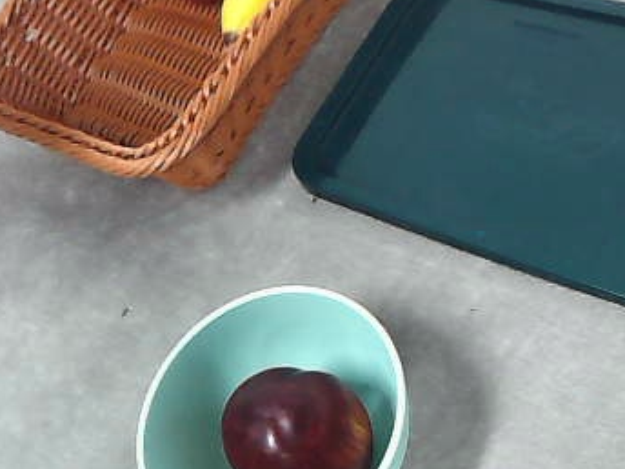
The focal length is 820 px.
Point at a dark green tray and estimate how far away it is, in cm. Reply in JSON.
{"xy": [598, 133], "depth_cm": 41.4}
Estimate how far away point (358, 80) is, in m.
0.474
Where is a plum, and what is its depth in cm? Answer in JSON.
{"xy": [298, 437], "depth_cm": 32.6}
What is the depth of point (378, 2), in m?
0.502
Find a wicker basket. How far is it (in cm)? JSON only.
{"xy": [128, 62], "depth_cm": 53.3}
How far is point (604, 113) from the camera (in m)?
0.418
